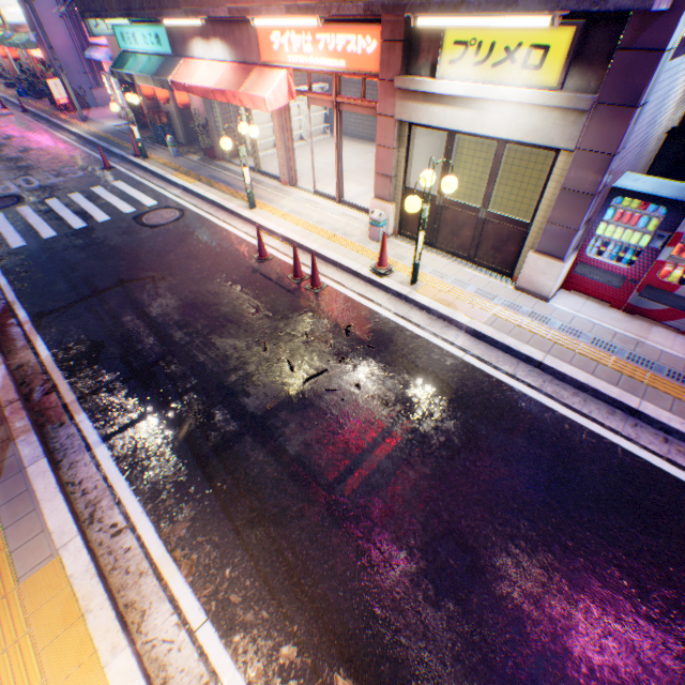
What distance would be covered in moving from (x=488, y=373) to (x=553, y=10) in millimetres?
4798

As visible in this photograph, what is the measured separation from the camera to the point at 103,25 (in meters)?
15.6

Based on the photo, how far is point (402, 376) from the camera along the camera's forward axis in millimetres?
5785

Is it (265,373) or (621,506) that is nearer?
(621,506)

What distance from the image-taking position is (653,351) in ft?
19.1

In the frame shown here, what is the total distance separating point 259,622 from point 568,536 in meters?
3.56

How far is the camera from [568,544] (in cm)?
394

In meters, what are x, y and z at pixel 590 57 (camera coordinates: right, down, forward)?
(3.48, -4.01, 4.82)

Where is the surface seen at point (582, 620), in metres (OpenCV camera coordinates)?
(2.42, 2.79, 3.45)

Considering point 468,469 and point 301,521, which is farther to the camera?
point 468,469

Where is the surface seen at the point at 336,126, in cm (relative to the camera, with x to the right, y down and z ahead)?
(-16, -570, 905)

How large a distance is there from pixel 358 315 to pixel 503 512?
4171 mm

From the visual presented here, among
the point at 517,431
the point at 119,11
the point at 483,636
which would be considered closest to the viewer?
the point at 483,636

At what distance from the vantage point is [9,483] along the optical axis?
171 inches

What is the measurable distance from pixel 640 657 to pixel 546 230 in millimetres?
5877

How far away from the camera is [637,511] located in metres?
4.18

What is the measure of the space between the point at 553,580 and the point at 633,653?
2.50ft

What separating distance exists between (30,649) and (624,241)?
959cm

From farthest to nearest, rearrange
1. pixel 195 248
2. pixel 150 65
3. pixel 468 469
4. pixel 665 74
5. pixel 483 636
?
pixel 150 65, pixel 195 248, pixel 665 74, pixel 468 469, pixel 483 636

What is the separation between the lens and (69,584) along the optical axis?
3553mm

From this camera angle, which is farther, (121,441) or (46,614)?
(121,441)

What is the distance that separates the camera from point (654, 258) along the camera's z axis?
5.78m

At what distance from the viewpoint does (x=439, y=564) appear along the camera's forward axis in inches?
150
